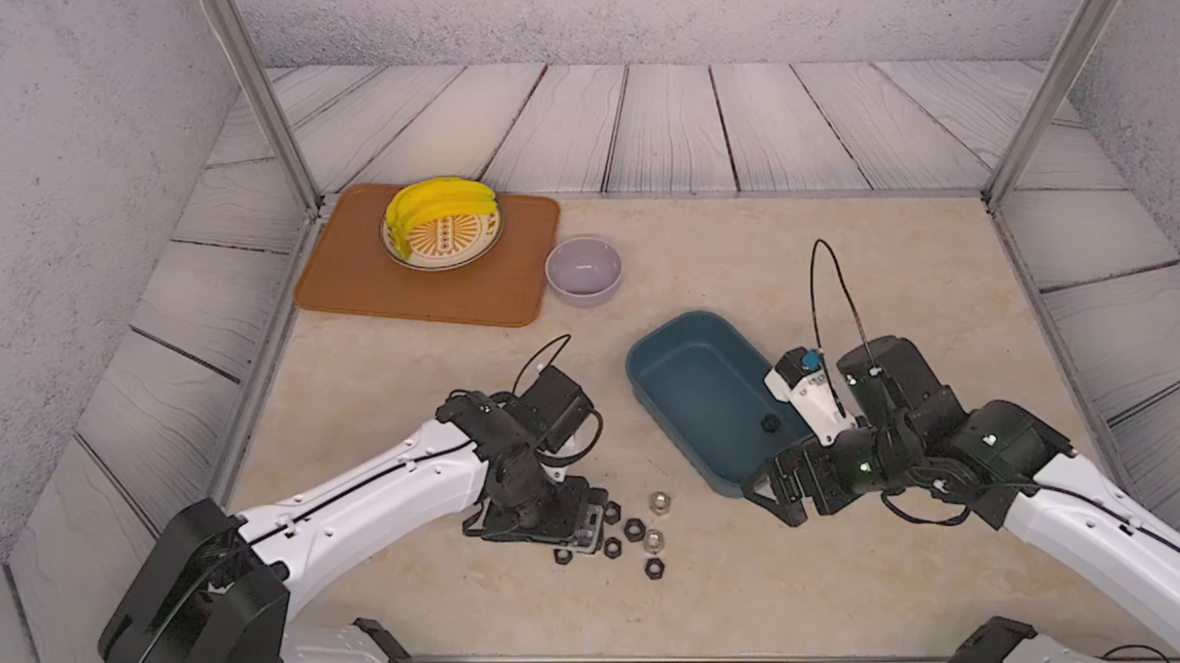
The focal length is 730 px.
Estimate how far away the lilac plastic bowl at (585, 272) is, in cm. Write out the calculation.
Opposite edges: (585, 236), (585, 308)
Physical size ~ 11.2 cm
Apparent size = 308 - 236 = 72 px
Depth = focal length * physical size / apparent size = 730 * 11.2 / 72 = 113.6 cm
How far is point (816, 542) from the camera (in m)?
0.862
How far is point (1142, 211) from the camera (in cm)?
93.3
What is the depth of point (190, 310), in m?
0.941
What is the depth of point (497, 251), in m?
1.139
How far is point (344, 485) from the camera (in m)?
0.503
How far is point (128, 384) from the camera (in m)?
0.807
